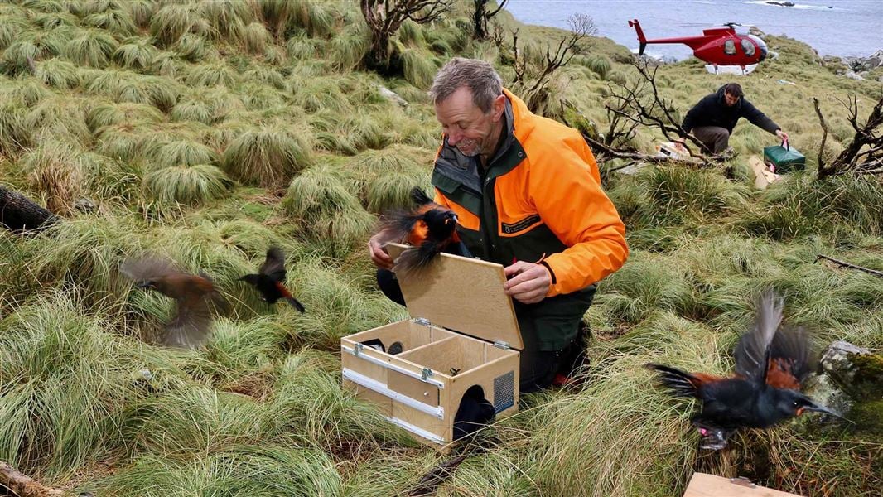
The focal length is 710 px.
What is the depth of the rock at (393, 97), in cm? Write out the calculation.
Edges: (378, 88), (407, 105)
Real span ≈ 45.9 cm
Apparent span = sqrt((407 - 378)^2 + (105 - 88)^2) = 34 px
Distance = focal length * real span / apparent span = 710 * 45.9 / 34 = 958.5 cm
